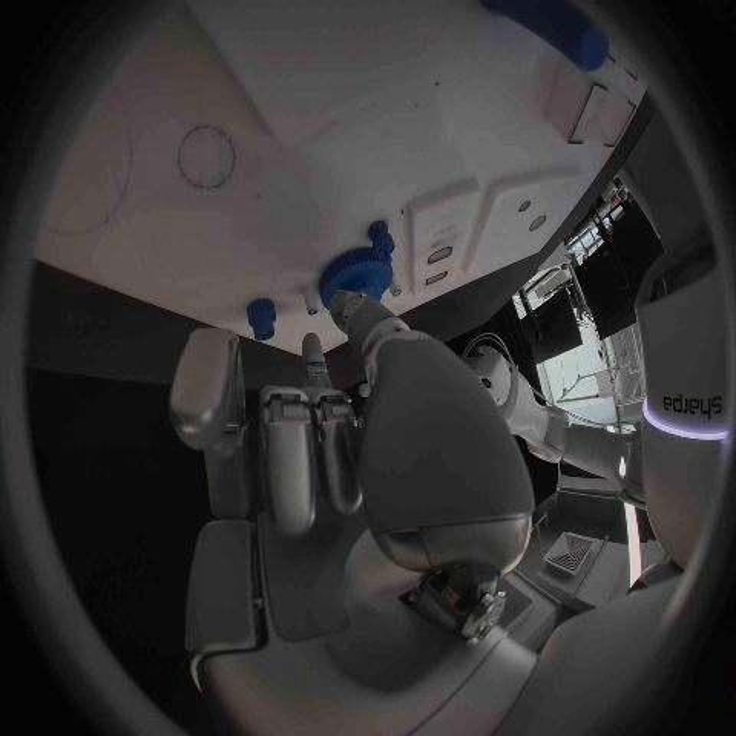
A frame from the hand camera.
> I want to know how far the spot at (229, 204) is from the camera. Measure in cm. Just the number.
7.1
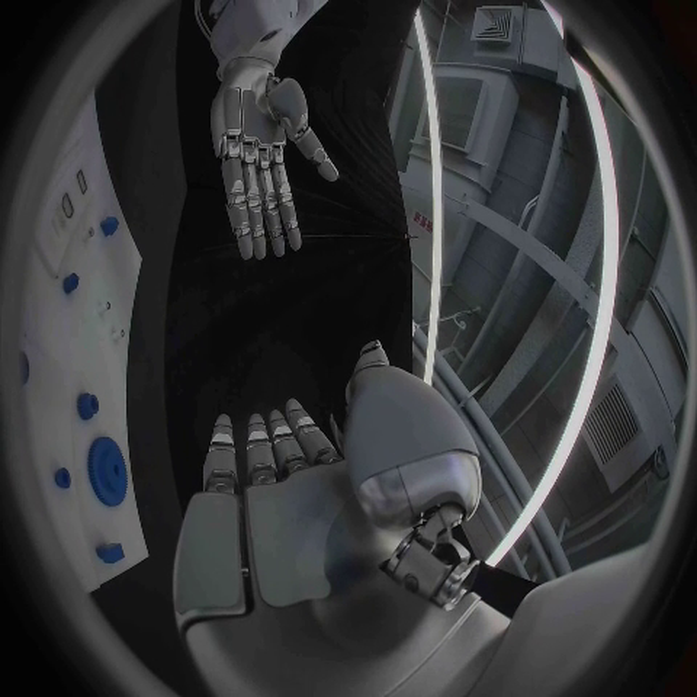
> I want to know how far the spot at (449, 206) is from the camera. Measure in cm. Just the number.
175.5
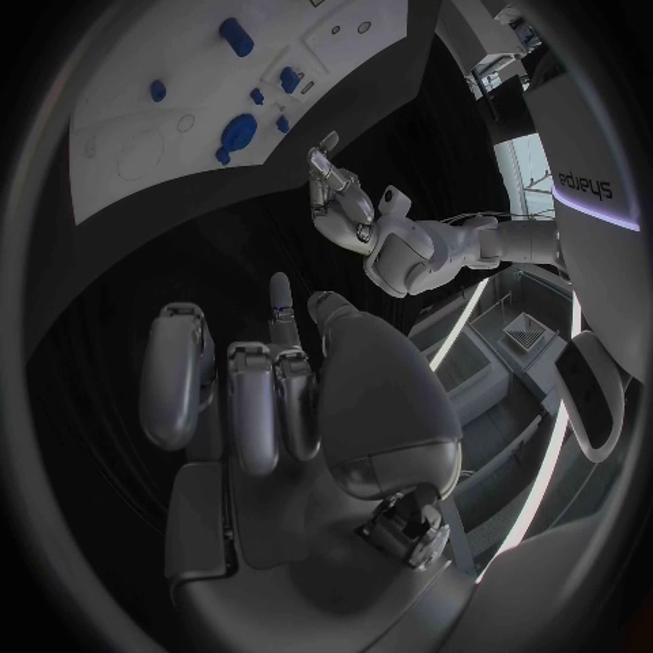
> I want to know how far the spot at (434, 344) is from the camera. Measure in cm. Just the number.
239.6
